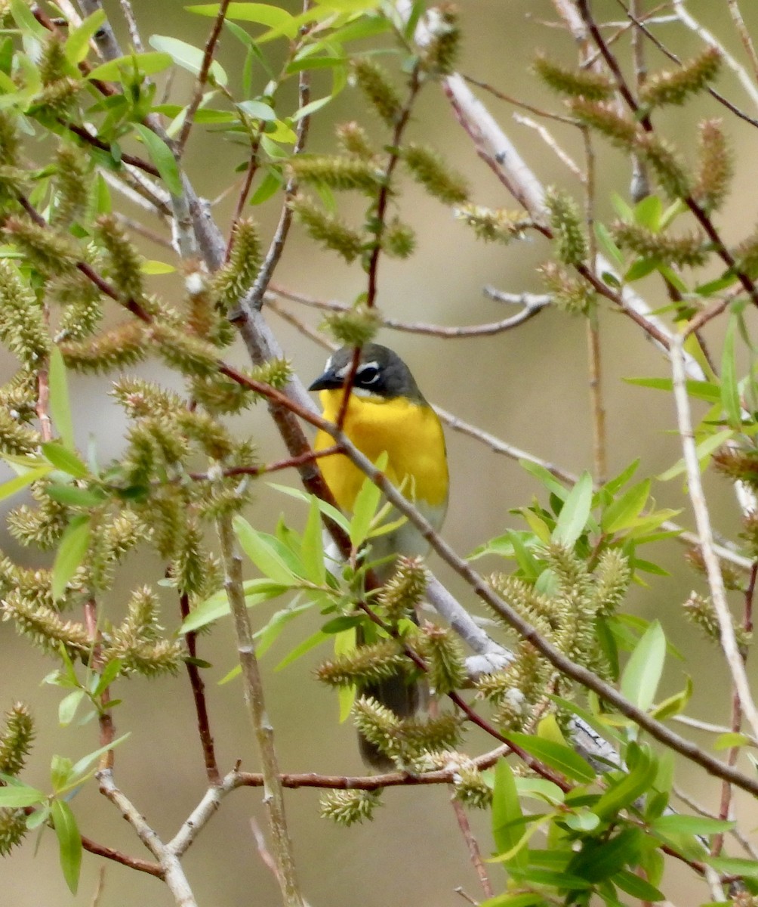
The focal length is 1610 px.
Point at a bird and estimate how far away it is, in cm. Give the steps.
Pixel: (407, 470)
Opposite edges: (374, 343), (392, 763)
Size in the image = √((392 − 374)² + (763 − 343)²) = 420 px
True size ≈ 17.5 cm
Distance = focal length × true size / size in the image = 1610 × 17.5 / 420 = 67.1 cm
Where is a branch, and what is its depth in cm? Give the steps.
Pixel: (426, 327)
Opposite edges: (268, 289), (540, 311)
Size in the image = √((540 − 268)² + (311 − 289)²) = 273 px
True size ≈ 9.8 cm
Distance = focal length × true size / size in the image = 1610 × 9.8 / 273 = 57.8 cm
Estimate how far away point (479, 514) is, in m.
0.91
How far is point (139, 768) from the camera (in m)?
0.89
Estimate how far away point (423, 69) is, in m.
0.34
